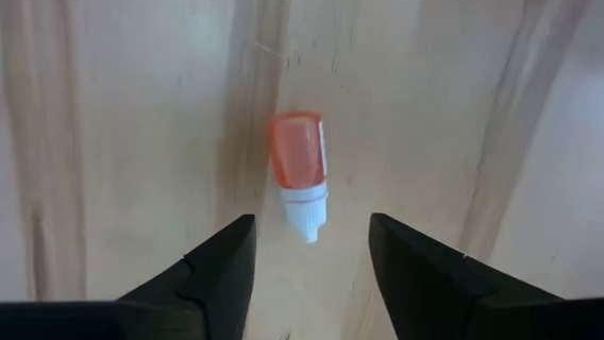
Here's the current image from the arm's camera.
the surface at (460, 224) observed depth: 5.8 in
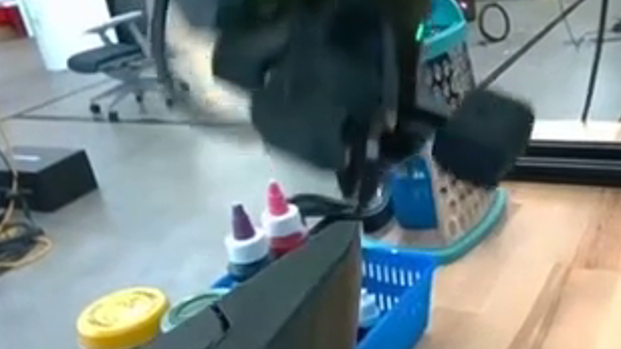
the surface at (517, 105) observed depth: 13.9 in
